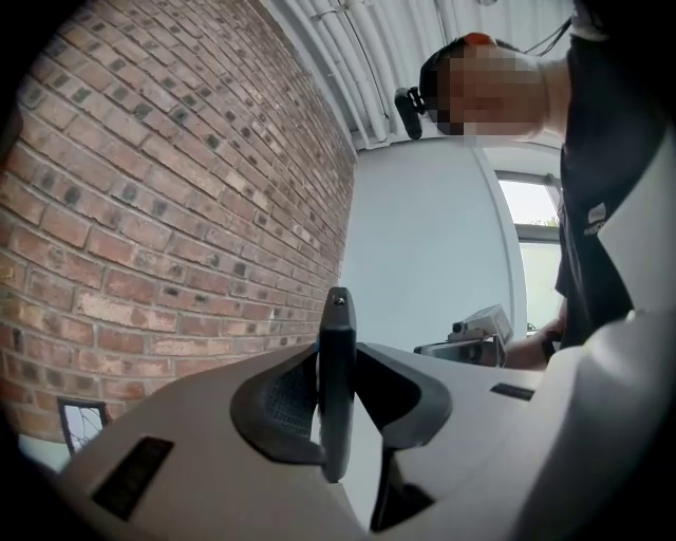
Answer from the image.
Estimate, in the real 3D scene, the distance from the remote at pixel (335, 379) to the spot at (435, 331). 35.8 inches
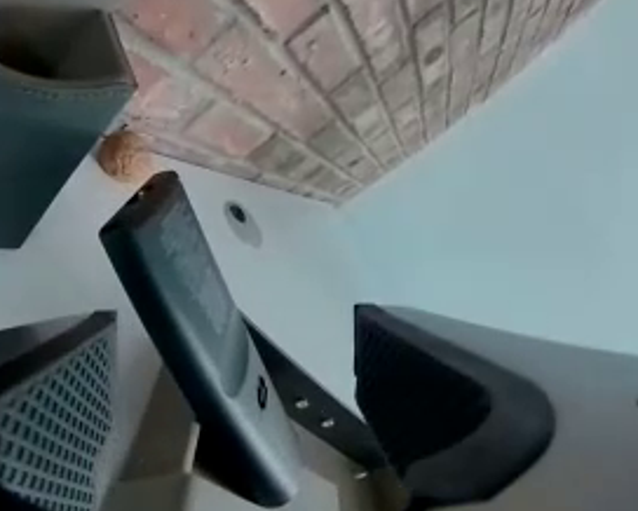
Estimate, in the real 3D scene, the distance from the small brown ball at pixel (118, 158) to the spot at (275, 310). 8.4 inches
